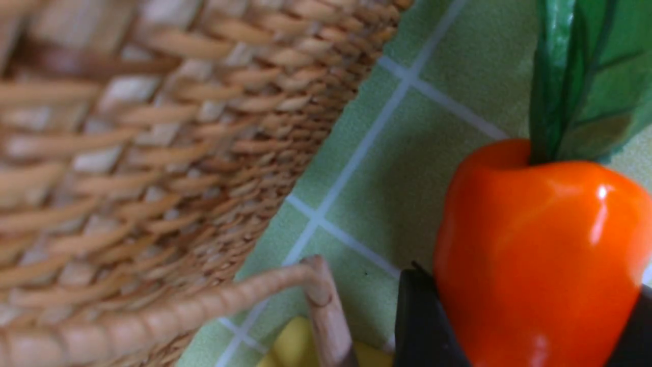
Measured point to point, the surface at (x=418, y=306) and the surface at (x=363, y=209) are 4 cm apart.
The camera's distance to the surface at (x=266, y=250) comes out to 14 cm.
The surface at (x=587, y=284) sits 7 cm from the camera.
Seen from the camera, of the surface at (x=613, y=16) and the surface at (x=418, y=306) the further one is the surface at (x=418, y=306).
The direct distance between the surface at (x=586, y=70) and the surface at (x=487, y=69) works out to 5 cm.
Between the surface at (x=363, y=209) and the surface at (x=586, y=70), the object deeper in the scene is the surface at (x=363, y=209).
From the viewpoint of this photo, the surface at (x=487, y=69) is 11 cm away.
